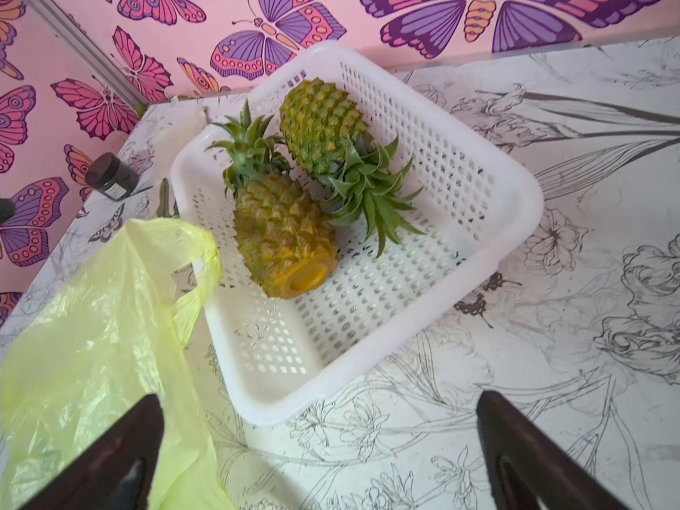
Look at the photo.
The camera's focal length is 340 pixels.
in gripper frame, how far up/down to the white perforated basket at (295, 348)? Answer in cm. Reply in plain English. Go 17.6cm down.
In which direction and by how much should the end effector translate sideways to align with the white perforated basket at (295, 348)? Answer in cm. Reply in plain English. Probably 2.6cm left.
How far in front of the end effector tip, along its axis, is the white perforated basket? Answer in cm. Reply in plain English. 19.3cm ahead.
